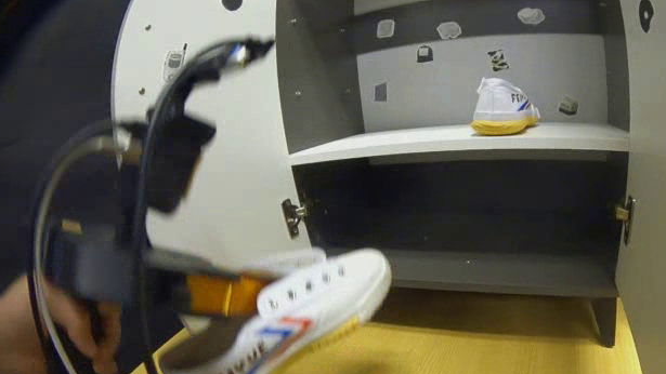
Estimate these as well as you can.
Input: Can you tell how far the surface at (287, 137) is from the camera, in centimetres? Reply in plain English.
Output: The range from the camera to the surface at (287, 137) is 54.6 centimetres.
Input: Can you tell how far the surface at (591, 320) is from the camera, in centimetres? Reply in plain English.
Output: The range from the camera to the surface at (591, 320) is 38.7 centimetres.
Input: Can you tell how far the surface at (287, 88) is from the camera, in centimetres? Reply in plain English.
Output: The range from the camera to the surface at (287, 88) is 54.2 centimetres.
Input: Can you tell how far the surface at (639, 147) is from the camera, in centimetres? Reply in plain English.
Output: The range from the camera to the surface at (639, 147) is 23.8 centimetres.
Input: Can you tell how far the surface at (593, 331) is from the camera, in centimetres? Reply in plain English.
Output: The range from the camera to the surface at (593, 331) is 36.1 centimetres.
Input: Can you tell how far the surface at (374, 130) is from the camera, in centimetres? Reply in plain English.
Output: The range from the camera to the surface at (374, 130) is 75.2 centimetres.
